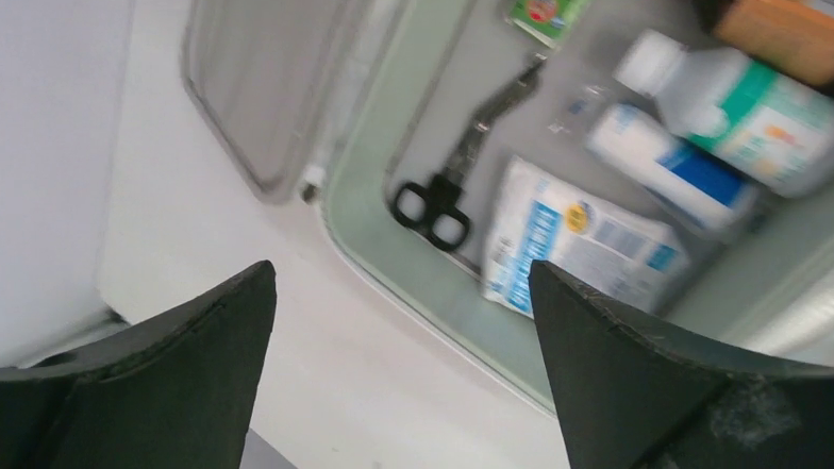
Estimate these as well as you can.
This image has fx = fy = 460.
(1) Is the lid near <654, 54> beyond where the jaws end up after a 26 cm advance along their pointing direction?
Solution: nope
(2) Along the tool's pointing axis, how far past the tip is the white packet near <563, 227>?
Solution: 8.9 cm
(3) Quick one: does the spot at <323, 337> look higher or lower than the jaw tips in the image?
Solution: lower
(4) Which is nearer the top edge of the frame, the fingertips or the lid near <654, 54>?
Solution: the lid near <654, 54>
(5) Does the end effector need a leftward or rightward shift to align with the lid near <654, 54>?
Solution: right
